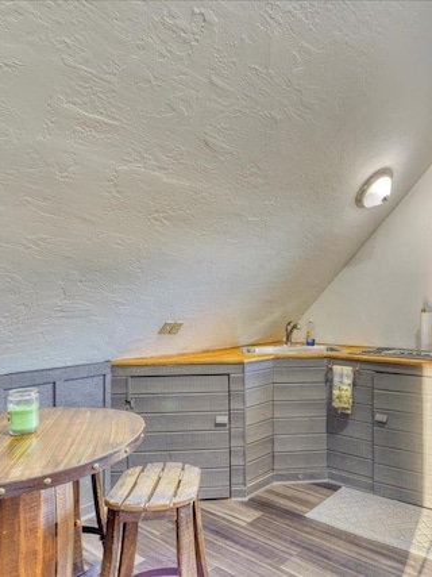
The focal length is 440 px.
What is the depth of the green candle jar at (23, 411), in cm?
157.3
